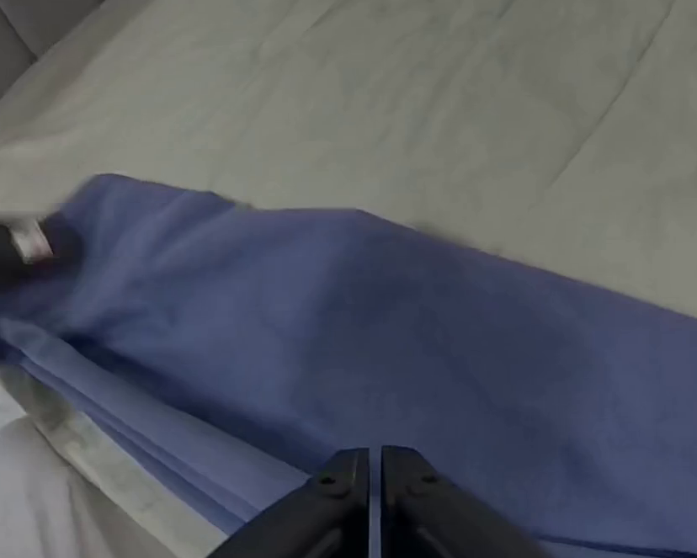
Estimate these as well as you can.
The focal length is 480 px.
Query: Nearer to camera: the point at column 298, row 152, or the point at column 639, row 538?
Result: the point at column 639, row 538
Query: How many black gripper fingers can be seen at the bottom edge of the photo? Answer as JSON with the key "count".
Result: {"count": 2}
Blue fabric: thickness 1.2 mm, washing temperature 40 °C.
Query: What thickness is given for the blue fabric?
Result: 1.2 mm
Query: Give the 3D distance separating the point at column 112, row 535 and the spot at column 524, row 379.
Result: 24.4 centimetres
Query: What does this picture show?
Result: A piece of blue fabric is spread over a pale grey-green cloth surface, with a black gripper at the bottom and a blurry dark object at the left edge.
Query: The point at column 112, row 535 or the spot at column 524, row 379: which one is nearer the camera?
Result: the spot at column 524, row 379
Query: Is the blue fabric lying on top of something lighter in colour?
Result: Yes, it lies on a lighter grey-green fabric surface.
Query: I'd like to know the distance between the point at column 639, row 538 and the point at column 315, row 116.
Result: 29.4 centimetres
